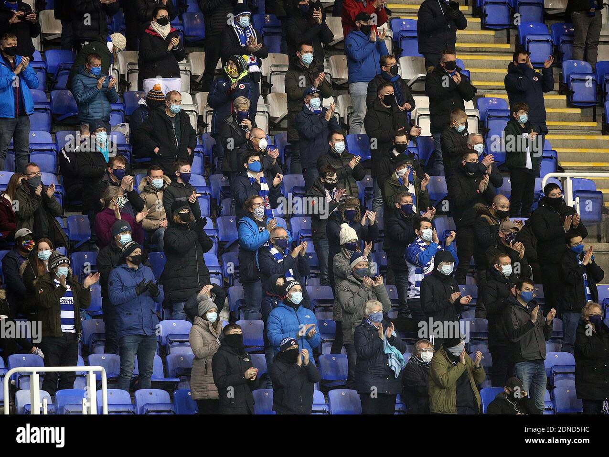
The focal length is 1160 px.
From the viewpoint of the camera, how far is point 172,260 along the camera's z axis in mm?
11350

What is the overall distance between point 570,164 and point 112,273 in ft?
19.7

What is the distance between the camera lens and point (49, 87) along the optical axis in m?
13.4

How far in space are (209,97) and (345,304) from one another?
3008 millimetres

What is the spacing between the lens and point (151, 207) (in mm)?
11818

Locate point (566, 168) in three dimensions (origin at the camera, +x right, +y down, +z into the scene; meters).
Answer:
(3.13, -0.71, 13.90)

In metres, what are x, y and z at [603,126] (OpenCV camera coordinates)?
(3.73, -1.27, 14.55)

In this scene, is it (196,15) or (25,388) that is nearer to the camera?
(25,388)

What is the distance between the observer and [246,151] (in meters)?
12.2

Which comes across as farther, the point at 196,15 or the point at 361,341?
the point at 196,15

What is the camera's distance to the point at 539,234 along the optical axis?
12160 millimetres

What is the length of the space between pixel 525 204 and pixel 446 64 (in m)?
1.84

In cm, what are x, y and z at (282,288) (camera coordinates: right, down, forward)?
(-21, 57, 1109)

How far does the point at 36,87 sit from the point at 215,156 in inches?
81.7

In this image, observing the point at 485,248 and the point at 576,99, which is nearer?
the point at 485,248

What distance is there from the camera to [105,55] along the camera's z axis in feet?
41.8

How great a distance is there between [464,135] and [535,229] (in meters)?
1.39

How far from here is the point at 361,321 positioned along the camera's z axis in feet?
37.0

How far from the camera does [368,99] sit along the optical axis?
13.0 metres

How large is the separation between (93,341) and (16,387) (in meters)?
0.93

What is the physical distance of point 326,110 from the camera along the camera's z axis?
12774 mm
